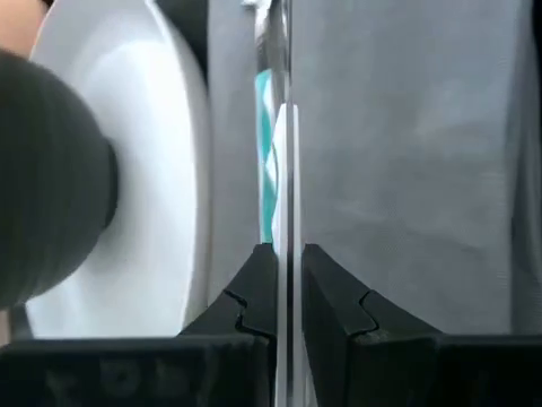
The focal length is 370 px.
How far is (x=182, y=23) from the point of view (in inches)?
6.57

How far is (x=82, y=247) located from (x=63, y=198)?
39 millimetres

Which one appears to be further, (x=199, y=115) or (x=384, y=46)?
(x=199, y=115)

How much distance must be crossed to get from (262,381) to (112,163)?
195 mm

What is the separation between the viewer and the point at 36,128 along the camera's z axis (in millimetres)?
156

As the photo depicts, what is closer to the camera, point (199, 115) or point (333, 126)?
point (333, 126)

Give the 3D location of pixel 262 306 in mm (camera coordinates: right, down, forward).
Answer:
(-2, 19, 69)

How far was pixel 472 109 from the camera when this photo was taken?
9.3 centimetres

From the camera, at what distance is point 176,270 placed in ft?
0.61

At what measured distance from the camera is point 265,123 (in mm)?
133

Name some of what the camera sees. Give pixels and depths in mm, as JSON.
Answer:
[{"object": "thin utensil", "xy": [285, 170], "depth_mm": 122}]

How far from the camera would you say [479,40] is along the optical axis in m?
0.09

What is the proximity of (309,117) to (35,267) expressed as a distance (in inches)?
5.86

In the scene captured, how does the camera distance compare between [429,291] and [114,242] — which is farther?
[114,242]

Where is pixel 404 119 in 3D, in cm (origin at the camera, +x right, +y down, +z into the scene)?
(3.8, -2.4, 10.5)

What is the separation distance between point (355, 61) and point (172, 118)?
4.09 inches

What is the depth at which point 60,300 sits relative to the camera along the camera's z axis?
0.28m

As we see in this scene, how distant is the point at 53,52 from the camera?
0.26m
